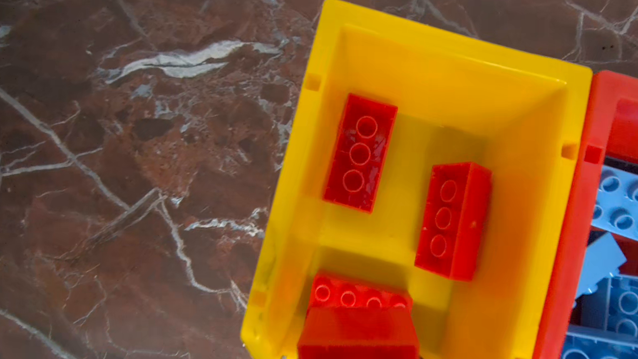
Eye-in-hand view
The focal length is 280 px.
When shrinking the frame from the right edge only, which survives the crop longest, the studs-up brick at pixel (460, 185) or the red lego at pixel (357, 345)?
The red lego
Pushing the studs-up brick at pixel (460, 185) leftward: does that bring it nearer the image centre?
Yes
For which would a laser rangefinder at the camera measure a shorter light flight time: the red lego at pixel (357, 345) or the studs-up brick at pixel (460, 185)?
The red lego
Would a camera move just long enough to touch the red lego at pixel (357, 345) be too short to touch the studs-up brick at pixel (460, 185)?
Yes
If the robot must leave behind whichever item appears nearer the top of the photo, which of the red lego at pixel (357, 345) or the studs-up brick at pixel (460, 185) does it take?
The red lego
